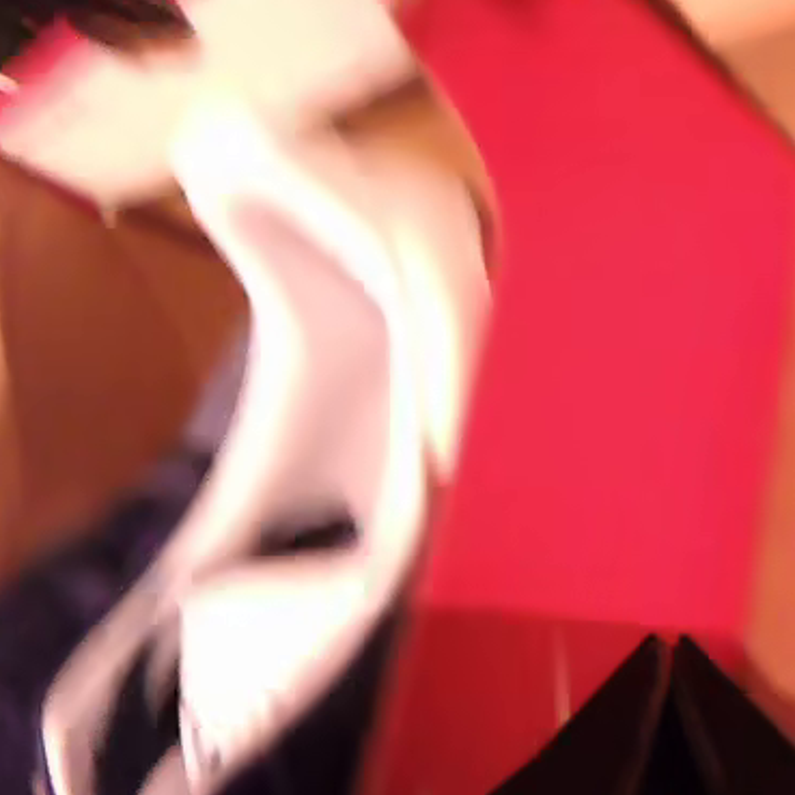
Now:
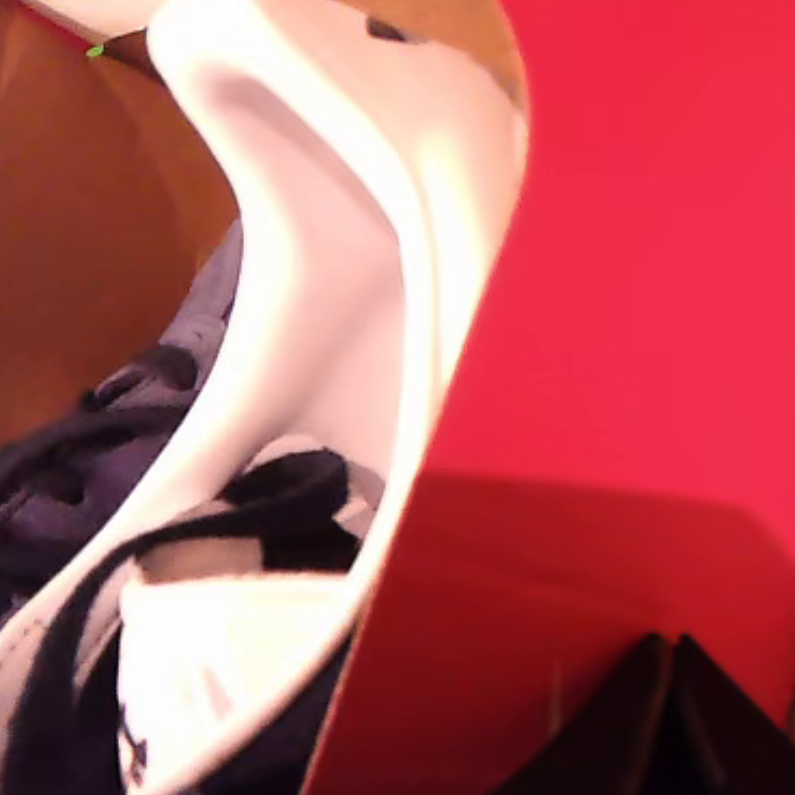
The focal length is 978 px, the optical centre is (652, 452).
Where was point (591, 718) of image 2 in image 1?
on the gripper
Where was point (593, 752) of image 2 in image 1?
on the gripper
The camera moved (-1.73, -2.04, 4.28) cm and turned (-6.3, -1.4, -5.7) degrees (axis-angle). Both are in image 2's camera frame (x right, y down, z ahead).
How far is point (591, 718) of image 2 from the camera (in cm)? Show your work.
In image 1: it moves with the camera, so can't triangulate
Depth by eye: about 10.4 cm
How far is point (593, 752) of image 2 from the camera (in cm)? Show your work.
In image 1: it moves with the camera, so can't triangulate
Depth by eye: about 9.6 cm
